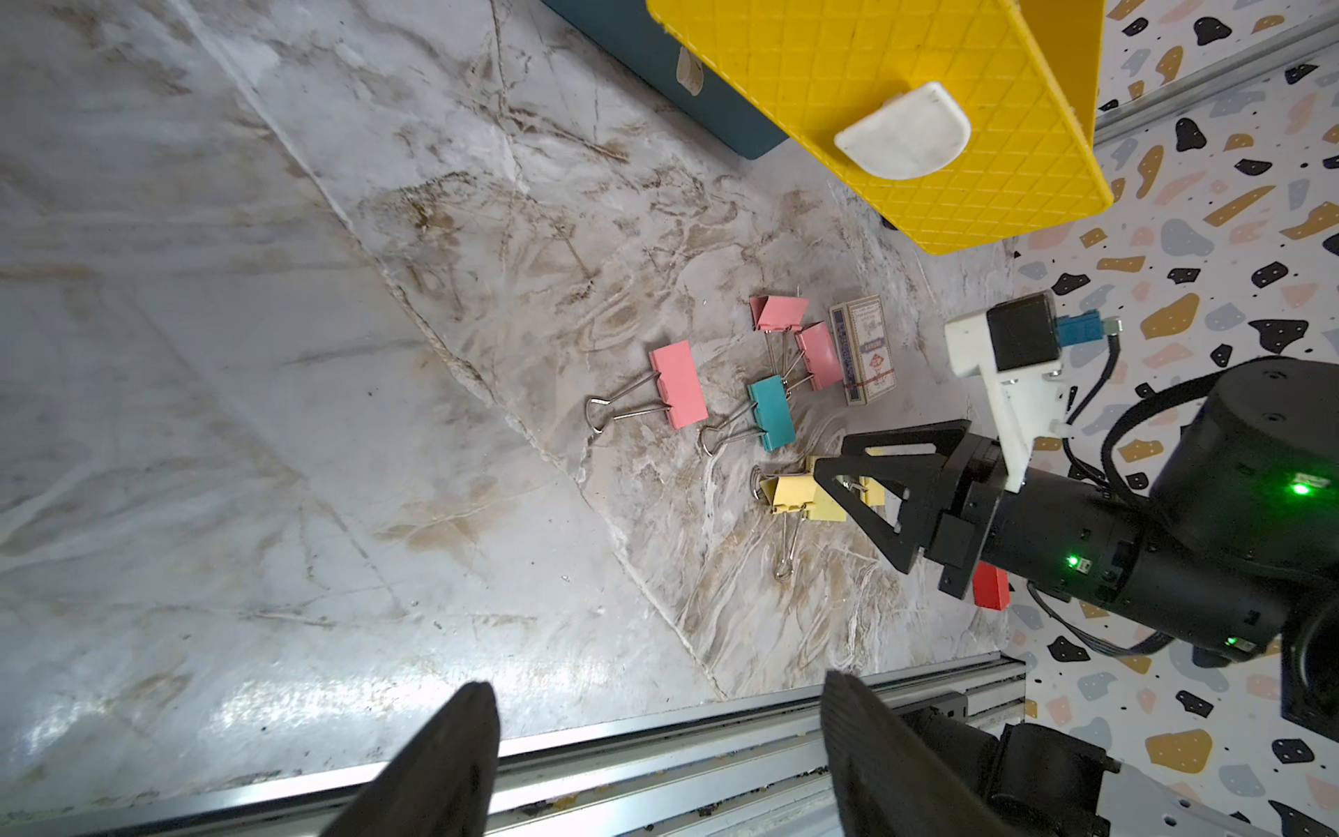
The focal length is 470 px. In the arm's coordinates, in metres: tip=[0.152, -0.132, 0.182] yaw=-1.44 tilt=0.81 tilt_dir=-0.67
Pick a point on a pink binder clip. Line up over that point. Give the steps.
Pink binder clip: at (671, 361)
Where the gripper would land: (452, 561)
Gap right in the picture ≈ 0.126 m
Gap up in the picture ≈ 0.106 m
Picture right, in the arm's axes = (cos(yaw), sin(yaw)) = (cos(-1.44), sin(-1.44)) = (0.130, -0.991)
Picture up, in the arm's axes = (-sin(yaw), cos(yaw)) = (0.991, 0.130)
Move = gap right · picture right + gap up · picture up = 0.126 · (0.130, -0.991) + 0.106 · (0.991, 0.130) = (0.121, -0.111) m
New position = tip + move = (0.152, -0.132) + (0.121, -0.111) = (0.273, -0.243) m
Length of the move = √(0.121² + (-0.111)²) = 0.164 m
Lined up before moving (within 0.02 m)? 0.164 ≥ 0.02, so no
